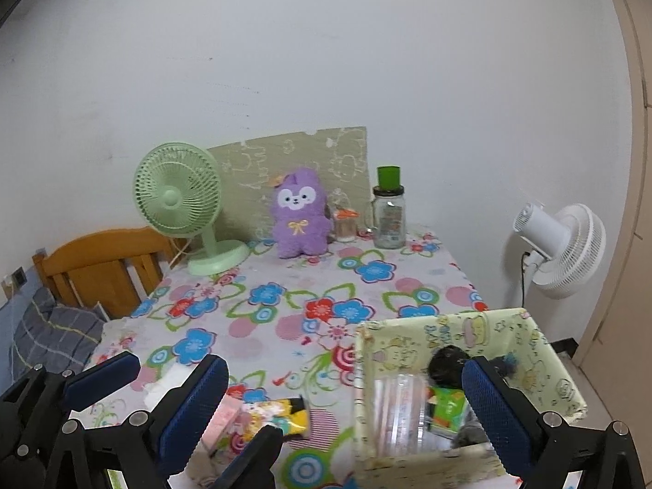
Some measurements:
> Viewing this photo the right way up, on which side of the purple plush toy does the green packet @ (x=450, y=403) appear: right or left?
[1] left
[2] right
2
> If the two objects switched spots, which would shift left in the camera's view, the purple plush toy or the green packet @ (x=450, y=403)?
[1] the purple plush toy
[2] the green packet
2
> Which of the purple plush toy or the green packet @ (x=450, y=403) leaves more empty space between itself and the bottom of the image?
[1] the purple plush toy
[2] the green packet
1
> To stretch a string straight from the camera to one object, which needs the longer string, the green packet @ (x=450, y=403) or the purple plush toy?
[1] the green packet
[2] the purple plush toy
2
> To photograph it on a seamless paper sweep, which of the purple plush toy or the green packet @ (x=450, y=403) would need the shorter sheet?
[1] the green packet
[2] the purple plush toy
1
